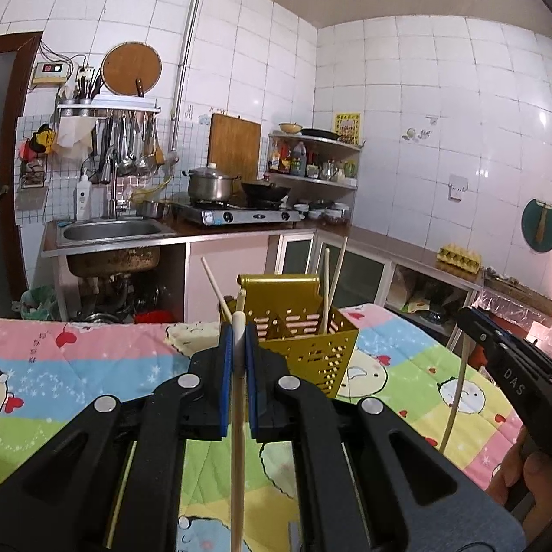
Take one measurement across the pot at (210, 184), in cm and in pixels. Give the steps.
True size: about 22.8 cm
Edge pixels: (189, 182), (232, 182)
Apparent size = 232 - 189 = 43 px
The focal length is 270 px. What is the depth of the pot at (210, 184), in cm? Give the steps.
Distance from the camera = focal length * true size / apparent size = 270 * 22.8 / 43 = 143.2 cm
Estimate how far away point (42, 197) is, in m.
1.123
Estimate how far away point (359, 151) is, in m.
1.854
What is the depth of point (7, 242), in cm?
105.9
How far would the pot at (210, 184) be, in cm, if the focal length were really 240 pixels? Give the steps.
Distance from the camera = focal length * true size / apparent size = 240 * 22.8 / 43 = 127.3 cm
